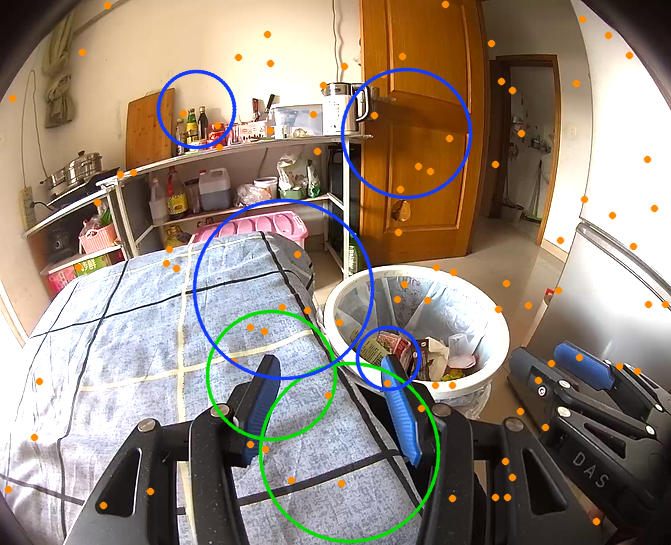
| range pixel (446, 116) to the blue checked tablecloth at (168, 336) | 1492 millimetres |
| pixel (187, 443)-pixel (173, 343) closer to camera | Pixel (187, 443) |
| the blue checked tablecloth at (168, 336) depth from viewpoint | 275 millimetres |
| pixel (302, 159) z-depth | 1184 millimetres |
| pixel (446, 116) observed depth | 1037 millimetres |
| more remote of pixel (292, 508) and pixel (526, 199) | Pixel (526, 199) |
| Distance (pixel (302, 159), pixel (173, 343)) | 1180 millimetres |
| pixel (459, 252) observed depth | 1551 millimetres |
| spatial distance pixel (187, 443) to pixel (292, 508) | 125 millimetres |
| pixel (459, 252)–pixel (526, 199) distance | 2228 millimetres |
